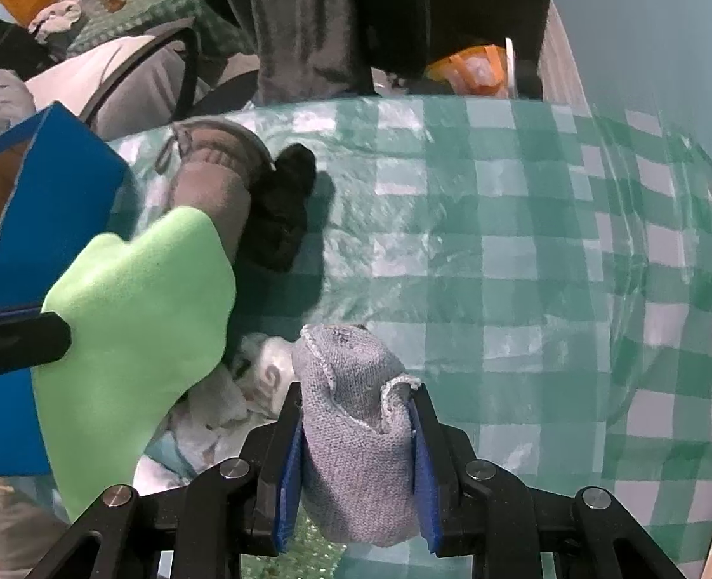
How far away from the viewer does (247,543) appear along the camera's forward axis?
63 mm

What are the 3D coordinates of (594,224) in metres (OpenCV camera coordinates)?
(0.160, -0.044, 0.225)

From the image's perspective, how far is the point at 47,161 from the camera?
23.1 cm

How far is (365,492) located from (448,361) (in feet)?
0.463

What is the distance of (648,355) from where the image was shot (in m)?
0.190

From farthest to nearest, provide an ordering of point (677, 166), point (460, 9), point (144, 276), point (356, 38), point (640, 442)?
1. point (460, 9)
2. point (356, 38)
3. point (677, 166)
4. point (640, 442)
5. point (144, 276)

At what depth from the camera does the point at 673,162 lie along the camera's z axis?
0.221m

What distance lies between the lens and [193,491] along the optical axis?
2.66 inches

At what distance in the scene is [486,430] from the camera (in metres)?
0.203

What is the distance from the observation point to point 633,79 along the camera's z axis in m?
0.371

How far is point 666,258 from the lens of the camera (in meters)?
0.204

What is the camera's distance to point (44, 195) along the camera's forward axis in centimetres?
23.3

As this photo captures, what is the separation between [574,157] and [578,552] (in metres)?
0.265

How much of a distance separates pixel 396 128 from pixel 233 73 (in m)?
1.436

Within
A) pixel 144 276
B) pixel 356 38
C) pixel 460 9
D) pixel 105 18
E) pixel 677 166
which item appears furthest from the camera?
pixel 105 18

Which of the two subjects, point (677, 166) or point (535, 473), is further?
point (677, 166)

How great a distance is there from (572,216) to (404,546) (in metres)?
0.232

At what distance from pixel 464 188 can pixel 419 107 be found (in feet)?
0.269

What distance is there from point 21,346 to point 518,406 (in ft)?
0.780

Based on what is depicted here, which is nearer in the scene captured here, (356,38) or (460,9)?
(356,38)

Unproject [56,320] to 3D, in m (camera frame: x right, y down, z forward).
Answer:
(-0.112, 0.011, 0.115)

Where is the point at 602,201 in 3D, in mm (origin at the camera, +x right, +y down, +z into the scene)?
(170, -62, 228)

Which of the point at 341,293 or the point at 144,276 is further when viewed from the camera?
the point at 341,293
